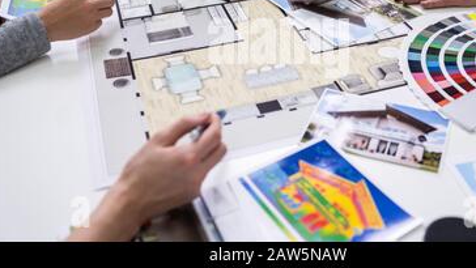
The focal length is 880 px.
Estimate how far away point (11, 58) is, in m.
1.27
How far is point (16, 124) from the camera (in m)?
1.19
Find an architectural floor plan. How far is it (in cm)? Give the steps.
Position in the image: (226, 62)
Endpoints: (93, 56), (399, 72)
Apparent size = √((399 − 93)² + (72 − 56)²) = 306 px
Real size ≈ 44.6 cm
Distance from the camera = focal length × real size ÷ apparent size = 880 × 44.6 ÷ 306 = 128.3 cm
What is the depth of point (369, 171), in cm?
111.4
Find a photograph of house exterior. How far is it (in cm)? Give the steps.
Position in the image: (381, 128)
Endpoints: (314, 114), (445, 143)
Apparent size = √((445 − 314)² + (143 − 114)²) = 134 px
Real size ≈ 17.7 cm
Distance from the camera = focal length × real size ÷ apparent size = 880 × 17.7 ÷ 134 = 116.2 cm
